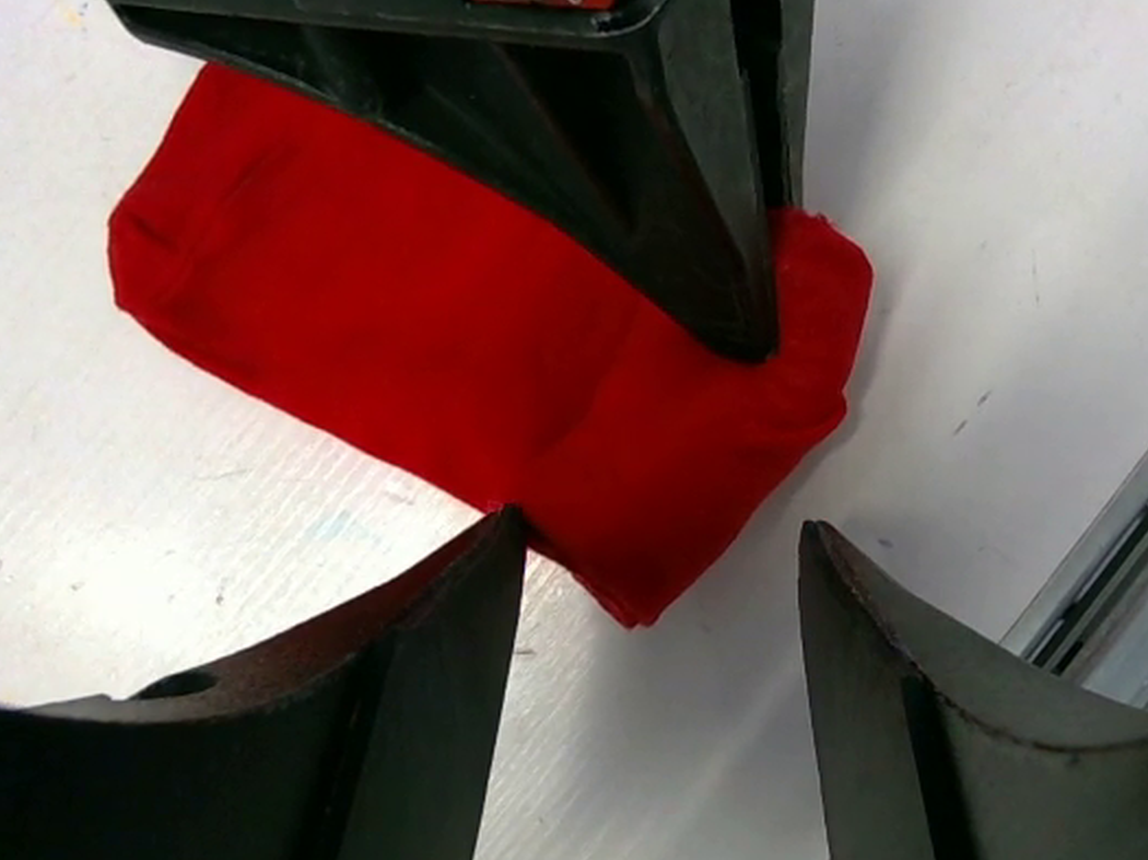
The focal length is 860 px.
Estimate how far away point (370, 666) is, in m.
0.083
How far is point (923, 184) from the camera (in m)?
0.185
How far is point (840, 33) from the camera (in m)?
0.189
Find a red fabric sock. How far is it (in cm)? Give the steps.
Pixel: (331, 270)
Edge pixels: (189, 98), (794, 466)
Apparent size = √((794 − 189)² + (466 − 98)²) = 708 px
Actual size ≈ 15.1 cm
Distance = focal length × actual size ÷ apparent size = 860 × 15.1 ÷ 708 = 18.3 cm
